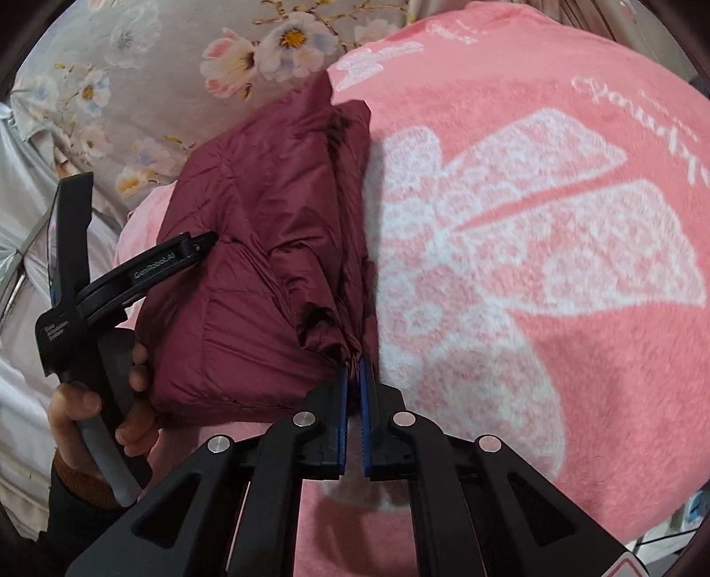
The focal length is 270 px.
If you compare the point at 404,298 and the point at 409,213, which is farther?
the point at 409,213

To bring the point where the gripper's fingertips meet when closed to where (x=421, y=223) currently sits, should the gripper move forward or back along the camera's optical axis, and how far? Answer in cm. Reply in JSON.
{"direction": "forward", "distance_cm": 2.6}

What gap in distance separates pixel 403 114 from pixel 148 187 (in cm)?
99.6

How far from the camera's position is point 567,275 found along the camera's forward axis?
3.76 inches

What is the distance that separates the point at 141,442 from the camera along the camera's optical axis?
0.416 ft

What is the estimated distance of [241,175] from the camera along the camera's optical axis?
163mm

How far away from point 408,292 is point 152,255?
0.477 feet

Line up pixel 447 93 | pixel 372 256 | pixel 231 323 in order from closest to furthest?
pixel 231 323, pixel 372 256, pixel 447 93

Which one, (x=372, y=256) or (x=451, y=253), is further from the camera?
(x=372, y=256)

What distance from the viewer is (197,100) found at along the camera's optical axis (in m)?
0.526

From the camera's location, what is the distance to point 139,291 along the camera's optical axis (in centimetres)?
11.8

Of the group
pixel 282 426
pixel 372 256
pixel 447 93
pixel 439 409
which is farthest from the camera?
pixel 447 93

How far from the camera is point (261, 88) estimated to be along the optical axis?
569mm

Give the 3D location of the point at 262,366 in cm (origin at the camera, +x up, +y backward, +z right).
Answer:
(-3.2, -12.2, -4.5)

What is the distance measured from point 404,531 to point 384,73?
0.577 meters

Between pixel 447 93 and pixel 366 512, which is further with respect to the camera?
pixel 447 93

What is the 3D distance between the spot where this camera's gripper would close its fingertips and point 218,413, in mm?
94

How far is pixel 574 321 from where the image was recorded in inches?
3.39

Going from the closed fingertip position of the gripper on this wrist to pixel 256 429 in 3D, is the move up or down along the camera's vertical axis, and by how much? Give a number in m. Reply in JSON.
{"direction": "down", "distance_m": 0.039}

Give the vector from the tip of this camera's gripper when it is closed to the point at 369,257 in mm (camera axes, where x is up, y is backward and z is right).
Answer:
(61, -34, 7)

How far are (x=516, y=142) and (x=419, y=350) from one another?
0.526ft

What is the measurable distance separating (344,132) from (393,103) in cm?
16.5

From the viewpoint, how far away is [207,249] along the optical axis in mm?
159

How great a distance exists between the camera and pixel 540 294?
0.328 feet

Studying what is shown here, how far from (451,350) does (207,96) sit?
0.854 meters

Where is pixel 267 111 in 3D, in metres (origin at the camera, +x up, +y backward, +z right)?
(0.153, -0.179, -0.073)

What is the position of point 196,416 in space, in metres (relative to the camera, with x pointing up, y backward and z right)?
(-0.079, -0.149, -0.107)
